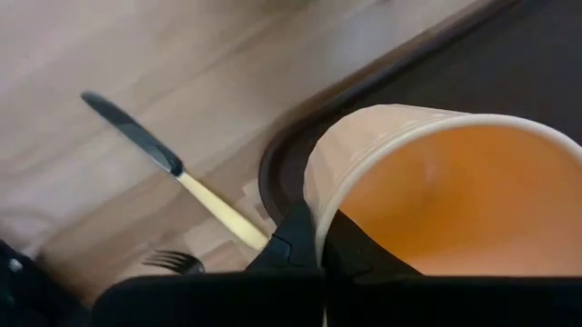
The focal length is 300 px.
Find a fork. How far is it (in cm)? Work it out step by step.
Position in the image: (180, 262)
Endpoints: (152, 255), (204, 269)
Size in pixels = sqrt((204 - 152)^2 + (269 - 255)^2) = 54 px
Real size: about 5.5 cm
Depth = focal length * real size / size in pixels = 300 * 5.5 / 54 = 30.6 cm
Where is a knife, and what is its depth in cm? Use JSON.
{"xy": [120, 119], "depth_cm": 26.0}
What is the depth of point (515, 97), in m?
0.304
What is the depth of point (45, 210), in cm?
27.7
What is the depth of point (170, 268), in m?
0.311
